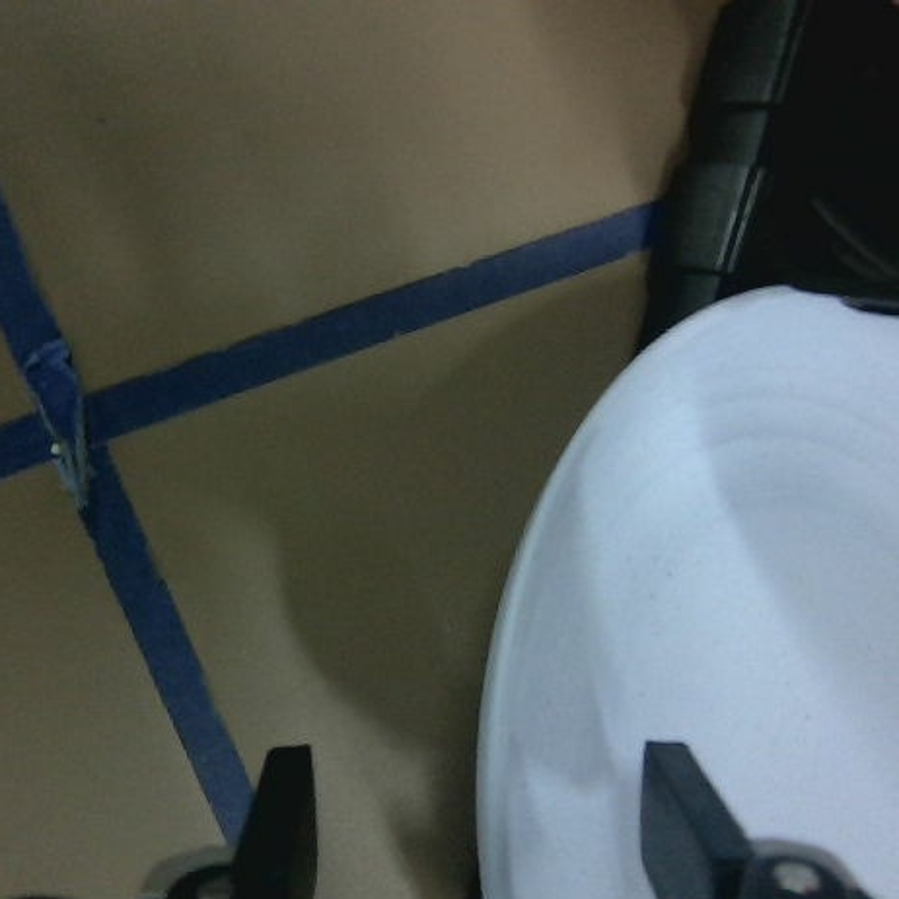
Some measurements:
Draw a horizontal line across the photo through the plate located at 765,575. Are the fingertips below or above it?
below

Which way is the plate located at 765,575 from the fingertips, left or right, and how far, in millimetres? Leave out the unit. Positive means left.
-69

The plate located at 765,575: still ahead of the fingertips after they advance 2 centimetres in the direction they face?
yes

